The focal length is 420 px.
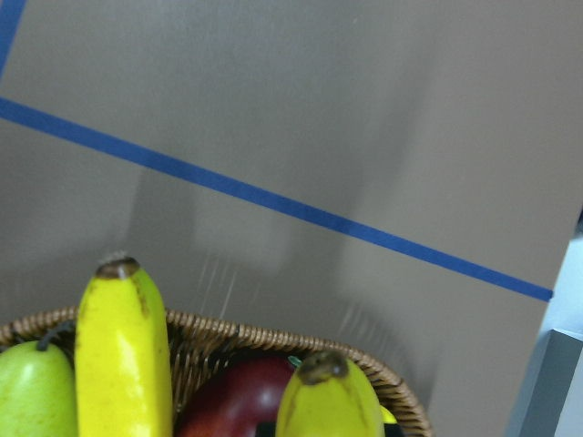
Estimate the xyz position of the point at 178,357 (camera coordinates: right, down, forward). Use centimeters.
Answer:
(-7.5, 9.3, 27.7)

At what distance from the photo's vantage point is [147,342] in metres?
0.193

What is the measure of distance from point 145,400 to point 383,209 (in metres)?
0.212

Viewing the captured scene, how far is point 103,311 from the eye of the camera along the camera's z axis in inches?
7.31

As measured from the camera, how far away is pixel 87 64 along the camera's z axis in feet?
0.849

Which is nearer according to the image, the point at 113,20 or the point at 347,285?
the point at 113,20

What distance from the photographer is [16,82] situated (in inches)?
9.80

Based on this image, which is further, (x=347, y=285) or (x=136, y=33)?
(x=347, y=285)

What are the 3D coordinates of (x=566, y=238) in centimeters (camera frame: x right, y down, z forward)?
(25.1, 1.9, 38.3)

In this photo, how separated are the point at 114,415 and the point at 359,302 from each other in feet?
0.644

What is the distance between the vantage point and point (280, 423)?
0.441 ft

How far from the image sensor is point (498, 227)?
36.1 centimetres

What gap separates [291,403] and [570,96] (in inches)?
14.86

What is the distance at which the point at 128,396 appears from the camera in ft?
0.620

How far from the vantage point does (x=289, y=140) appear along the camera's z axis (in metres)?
0.300

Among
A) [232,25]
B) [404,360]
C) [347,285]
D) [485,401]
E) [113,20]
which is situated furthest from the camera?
[485,401]

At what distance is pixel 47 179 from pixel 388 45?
0.828 feet

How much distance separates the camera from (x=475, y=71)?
33.7 cm

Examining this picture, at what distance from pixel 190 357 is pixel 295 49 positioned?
223 mm

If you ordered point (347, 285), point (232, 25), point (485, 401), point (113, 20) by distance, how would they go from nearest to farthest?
point (113, 20)
point (232, 25)
point (347, 285)
point (485, 401)

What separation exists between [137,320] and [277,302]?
0.444 feet

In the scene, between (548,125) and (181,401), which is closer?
(181,401)

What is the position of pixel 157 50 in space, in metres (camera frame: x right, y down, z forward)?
(-0.086, -0.107, 0.269)
